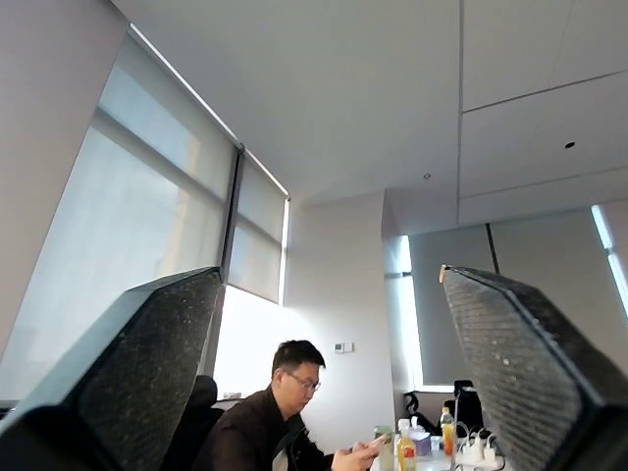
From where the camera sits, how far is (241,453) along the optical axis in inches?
33.37

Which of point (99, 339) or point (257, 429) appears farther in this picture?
point (257, 429)

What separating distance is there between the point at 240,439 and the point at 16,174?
1233 mm

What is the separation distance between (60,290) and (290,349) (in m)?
0.99

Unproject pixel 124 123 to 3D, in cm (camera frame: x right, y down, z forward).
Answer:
(-108.2, -71.1, 161.6)

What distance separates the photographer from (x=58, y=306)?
3.952 ft

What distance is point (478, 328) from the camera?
7.9 cm

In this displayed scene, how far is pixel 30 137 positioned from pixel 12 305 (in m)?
0.64

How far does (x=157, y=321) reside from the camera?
6.7cm

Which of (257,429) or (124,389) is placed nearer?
(124,389)

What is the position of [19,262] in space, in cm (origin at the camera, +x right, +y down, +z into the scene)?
(-107.6, 2.8, 104.3)

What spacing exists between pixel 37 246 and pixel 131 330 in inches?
57.60

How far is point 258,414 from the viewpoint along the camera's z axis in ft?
3.12

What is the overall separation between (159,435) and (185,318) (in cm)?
2.6

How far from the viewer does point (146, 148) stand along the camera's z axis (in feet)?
5.63

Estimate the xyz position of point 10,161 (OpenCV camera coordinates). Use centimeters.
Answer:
(-114.1, -33.9, 106.7)

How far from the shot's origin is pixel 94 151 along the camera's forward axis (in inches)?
56.91

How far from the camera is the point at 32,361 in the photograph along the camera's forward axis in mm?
1097

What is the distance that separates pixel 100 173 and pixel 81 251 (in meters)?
0.41

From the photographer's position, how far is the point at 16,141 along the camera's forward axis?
1.09 metres
